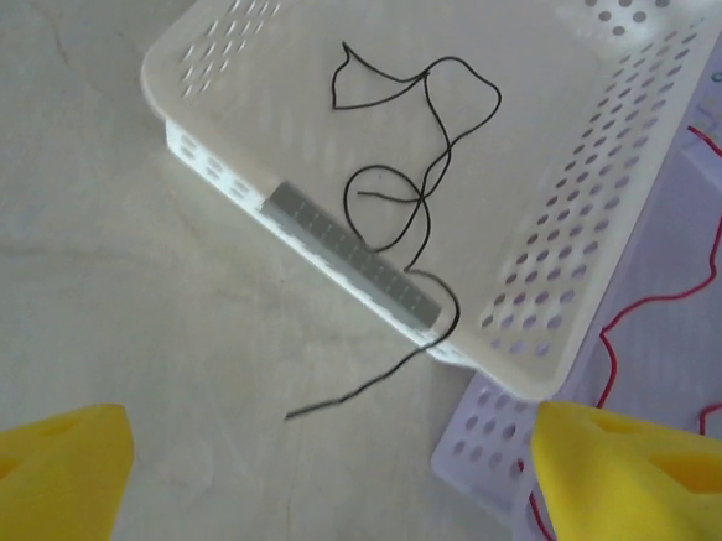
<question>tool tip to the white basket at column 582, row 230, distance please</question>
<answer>about 212 millimetres</answer>
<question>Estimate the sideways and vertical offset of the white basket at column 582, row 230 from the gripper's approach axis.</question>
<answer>133 millimetres to the right / 32 millimetres down</answer>
